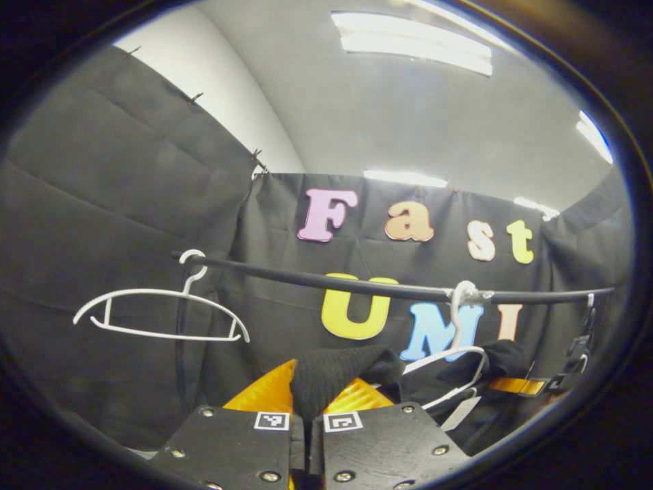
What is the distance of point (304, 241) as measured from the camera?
107.8cm

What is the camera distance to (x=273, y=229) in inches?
44.25

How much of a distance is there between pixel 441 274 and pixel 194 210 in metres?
1.184

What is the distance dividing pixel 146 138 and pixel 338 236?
1.045m

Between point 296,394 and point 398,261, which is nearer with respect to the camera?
point 296,394

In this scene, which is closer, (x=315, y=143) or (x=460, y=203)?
(x=460, y=203)

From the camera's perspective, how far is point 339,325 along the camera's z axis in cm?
84.8

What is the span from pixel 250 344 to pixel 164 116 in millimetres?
1299

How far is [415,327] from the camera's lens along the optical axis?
801mm

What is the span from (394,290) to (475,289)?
0.105 m

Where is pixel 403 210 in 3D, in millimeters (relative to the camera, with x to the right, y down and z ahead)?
(395, -199, 1053)

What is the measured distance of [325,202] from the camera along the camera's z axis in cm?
115.9

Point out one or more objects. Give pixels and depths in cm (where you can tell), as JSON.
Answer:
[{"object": "black knit garment", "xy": [340, 367]}, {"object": "black rail", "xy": [347, 283], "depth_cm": 26.3}, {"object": "empty white hanger", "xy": [156, 313]}, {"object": "paper tag", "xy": [461, 412]}]

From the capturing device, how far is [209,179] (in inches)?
38.01

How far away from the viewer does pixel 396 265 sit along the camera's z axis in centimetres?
94.3

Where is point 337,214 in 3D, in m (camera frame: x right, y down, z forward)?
(0.059, -0.177, 1.108)

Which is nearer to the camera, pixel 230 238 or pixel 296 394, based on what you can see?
pixel 296 394

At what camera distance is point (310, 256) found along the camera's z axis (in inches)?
40.67
